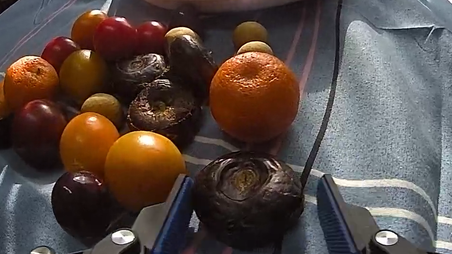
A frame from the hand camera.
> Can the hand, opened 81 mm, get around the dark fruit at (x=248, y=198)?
yes
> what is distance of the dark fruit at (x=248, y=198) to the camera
11 cm
